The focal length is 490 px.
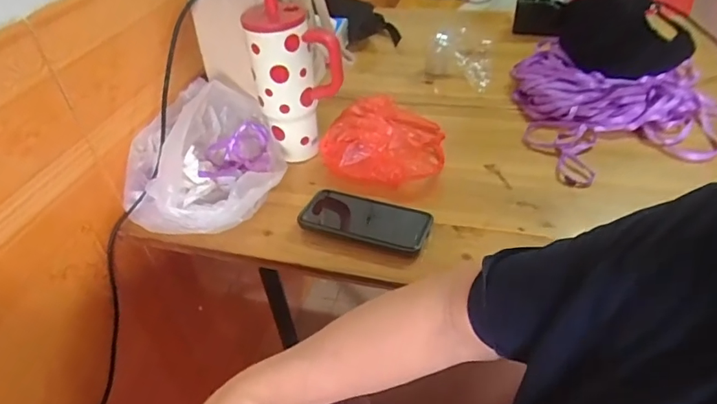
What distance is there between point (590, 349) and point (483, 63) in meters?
0.727

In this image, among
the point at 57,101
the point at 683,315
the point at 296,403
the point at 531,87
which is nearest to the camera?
the point at 683,315

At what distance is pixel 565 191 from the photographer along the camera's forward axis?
2.152 feet

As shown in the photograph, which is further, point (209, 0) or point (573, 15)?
point (573, 15)

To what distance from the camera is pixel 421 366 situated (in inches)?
16.48

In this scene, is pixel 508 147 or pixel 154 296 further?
pixel 154 296

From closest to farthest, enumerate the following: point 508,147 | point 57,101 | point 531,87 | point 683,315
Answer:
point 683,315
point 57,101
point 508,147
point 531,87

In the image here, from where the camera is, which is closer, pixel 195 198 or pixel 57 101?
pixel 57 101

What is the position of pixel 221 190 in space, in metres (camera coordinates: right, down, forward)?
(-0.189, -0.017, 0.672)

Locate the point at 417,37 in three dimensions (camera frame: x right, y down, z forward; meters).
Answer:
(0.129, -0.362, 1.071)

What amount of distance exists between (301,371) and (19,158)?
0.406 m

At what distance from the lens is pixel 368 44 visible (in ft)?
3.423

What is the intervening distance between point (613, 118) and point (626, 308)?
0.553 metres

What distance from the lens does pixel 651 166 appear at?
0.680 meters

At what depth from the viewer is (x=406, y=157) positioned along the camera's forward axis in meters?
0.687

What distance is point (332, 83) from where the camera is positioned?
0.679m

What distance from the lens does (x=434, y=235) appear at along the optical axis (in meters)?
0.608

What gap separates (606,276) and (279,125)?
1.709 feet

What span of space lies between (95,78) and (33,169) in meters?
0.150

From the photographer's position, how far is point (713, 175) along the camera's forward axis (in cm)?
66.5

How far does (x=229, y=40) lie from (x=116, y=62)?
16.3 cm

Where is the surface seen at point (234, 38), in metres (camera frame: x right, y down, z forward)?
(-0.186, -0.246, 0.733)

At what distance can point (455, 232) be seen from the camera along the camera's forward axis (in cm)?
61.4
